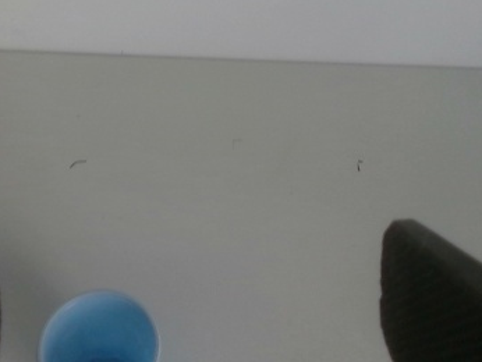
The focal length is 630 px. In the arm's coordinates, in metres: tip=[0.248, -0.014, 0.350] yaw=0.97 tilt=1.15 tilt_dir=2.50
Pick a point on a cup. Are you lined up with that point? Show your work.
Cup: pixel (98, 332)
Spot straight below the gripper: below the image
Error right in the image ≈ -0.030 m
Error up in the image ≈ 0.125 m
Image right, in the arm's axes = (cos(yaw), sin(yaw)) = (cos(0.97), sin(0.97)) = (0.565, 0.825)
Image up, in the arm's axes = (-sin(yaw), cos(yaw)) = (-0.825, 0.565)
Move = error right * image right + error up * image up = -0.030 * (0.565, 0.825) + 0.125 * (-0.825, 0.565) = (-0.120, 0.046) m
Goal = tip + move = (0.248, -0.014) + (-0.120, 0.046) = (0.128, 0.032) m
Length of the move = sqrt((-0.120)^2 + 0.046^2) = 0.129 m
Lined up (within 0.02 m)? 0.129 >= 0.02, so no
